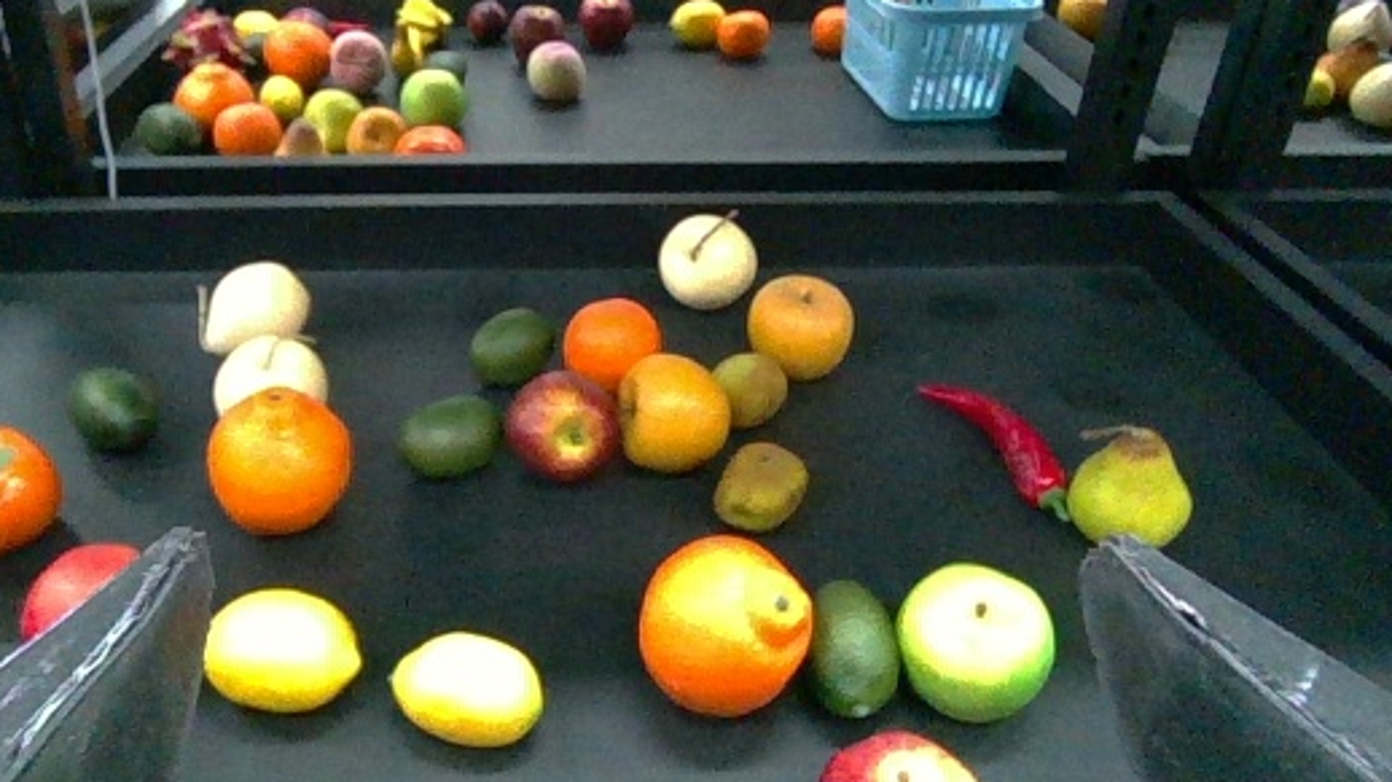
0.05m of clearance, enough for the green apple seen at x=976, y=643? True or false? False.
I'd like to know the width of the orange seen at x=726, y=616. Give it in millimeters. 93mm.
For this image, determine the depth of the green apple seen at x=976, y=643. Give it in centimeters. 57.7cm.
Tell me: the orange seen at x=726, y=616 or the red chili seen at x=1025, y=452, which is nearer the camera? The orange.
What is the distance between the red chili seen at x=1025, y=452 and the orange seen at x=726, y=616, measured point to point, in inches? 12.8in.
